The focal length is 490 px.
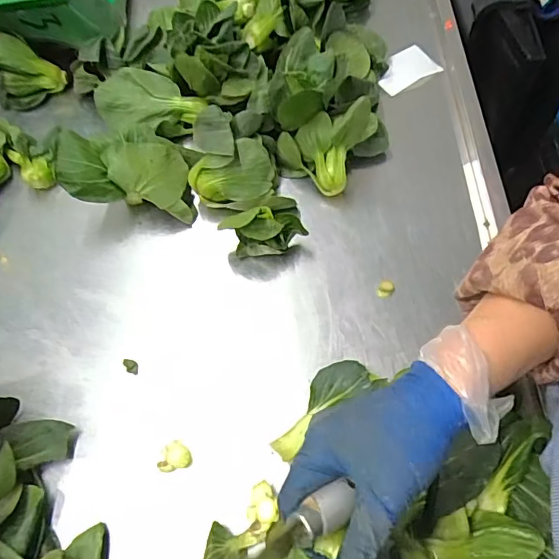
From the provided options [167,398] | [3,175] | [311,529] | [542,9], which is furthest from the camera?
[542,9]

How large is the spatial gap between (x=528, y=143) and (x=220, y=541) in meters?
1.17

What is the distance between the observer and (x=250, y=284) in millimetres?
506

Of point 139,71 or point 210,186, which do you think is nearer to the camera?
point 210,186

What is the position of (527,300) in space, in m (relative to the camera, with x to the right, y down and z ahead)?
(0.158, 0.013, 0.311)

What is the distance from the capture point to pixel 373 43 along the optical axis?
2.054 ft

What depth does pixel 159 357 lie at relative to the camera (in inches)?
18.30

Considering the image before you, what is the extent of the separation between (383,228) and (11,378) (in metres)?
0.40

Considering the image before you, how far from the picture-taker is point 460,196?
0.54 metres

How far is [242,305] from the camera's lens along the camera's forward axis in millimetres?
494

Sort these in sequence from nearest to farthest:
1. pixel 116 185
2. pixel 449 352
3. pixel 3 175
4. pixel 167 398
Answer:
1. pixel 449 352
2. pixel 167 398
3. pixel 116 185
4. pixel 3 175

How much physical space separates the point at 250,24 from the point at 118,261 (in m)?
0.32

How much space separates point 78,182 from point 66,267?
9.2 centimetres

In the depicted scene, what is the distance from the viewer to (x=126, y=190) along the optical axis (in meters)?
0.51

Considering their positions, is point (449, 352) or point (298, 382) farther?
point (298, 382)

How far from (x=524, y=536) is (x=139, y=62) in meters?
0.60

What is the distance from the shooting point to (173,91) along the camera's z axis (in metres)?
0.58

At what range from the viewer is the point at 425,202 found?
1.789ft

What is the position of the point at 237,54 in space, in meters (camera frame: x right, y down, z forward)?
(-0.048, -0.257, 0.559)

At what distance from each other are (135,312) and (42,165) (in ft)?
0.71

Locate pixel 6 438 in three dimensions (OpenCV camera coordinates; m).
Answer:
(-0.223, 0.130, 0.399)

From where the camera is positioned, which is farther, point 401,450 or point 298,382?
point 298,382

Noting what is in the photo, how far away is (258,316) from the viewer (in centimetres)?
48.5
